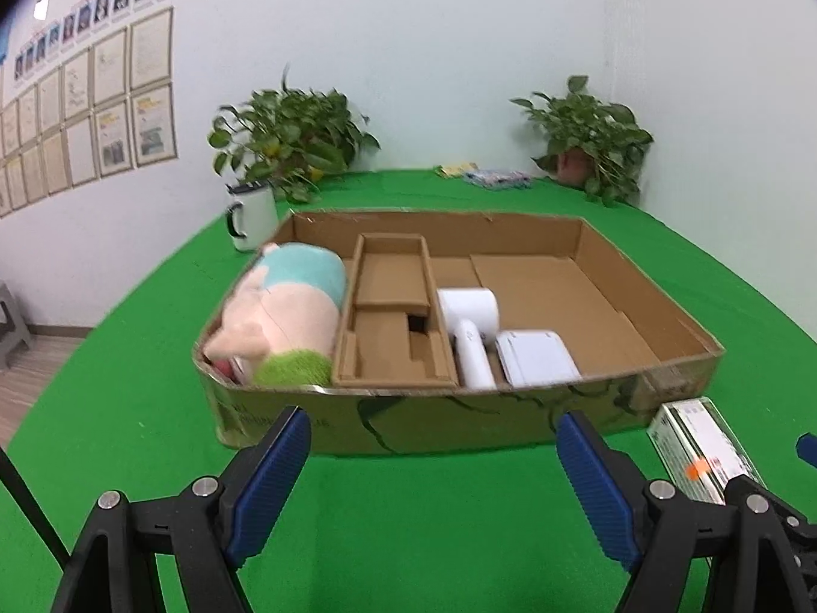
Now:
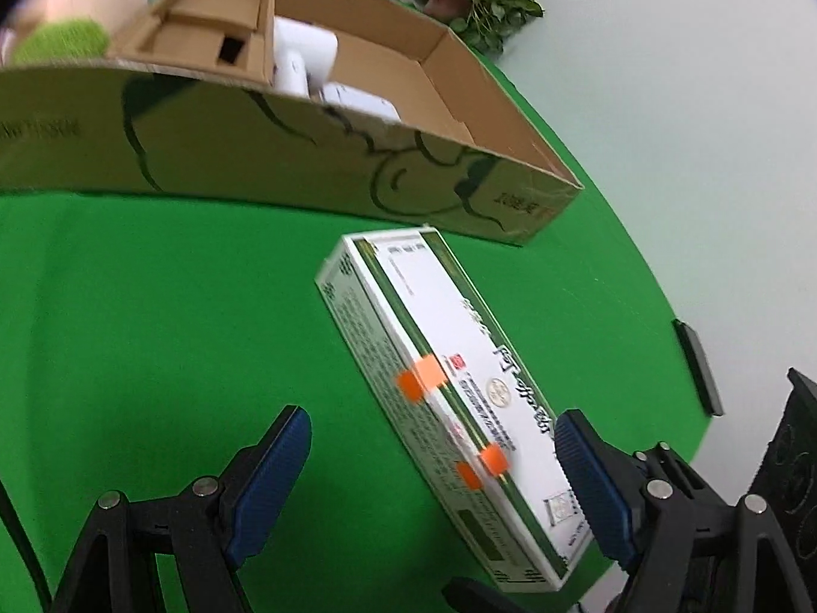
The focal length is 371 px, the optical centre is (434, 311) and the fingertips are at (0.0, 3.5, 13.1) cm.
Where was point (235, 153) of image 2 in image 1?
[446, 427]
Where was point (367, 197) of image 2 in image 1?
[548, 429]
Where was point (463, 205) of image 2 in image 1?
[625, 410]
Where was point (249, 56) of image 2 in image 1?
[434, 357]
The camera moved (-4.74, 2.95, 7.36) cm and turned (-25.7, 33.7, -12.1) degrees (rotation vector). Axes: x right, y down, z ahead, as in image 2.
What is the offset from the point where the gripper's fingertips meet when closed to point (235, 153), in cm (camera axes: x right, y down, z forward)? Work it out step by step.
Same point in image 1: (446, 427)
Lens distortion: too large to triangulate
Estimated depth: about 13.9 cm
Right of the camera: about -9.0 cm
Down from the camera: about -7.1 cm
Offset = (right, down, depth) - fingertips = (-9.0, -7.1, 13.9) - (0.0, 3.5, 13.1) = (-9.0, -10.6, 0.8) cm
Would the fingertips close on that exact spot? no
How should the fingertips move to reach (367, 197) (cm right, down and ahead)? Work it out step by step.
Same point in image 1: (548, 429)
Lens distortion: too large to triangulate
Estimated depth: about 20.1 cm
Right of the camera: about -3.8 cm
Down from the camera: about -6.4 cm
Offset = (right, down, depth) - fingertips = (-3.8, -6.4, 20.1) - (0.0, 3.5, 13.1) = (-3.8, -9.9, 7.0) cm
Would the fingertips close on that exact spot? no
